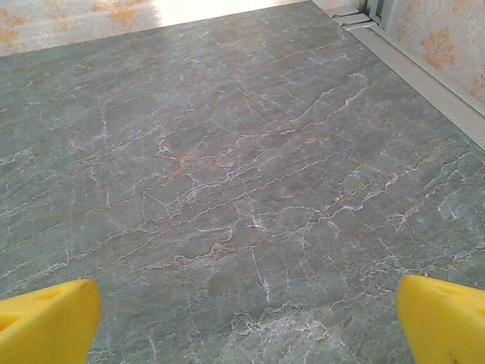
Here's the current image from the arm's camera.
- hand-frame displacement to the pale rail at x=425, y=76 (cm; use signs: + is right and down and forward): 18.8, -3.5, 25.5
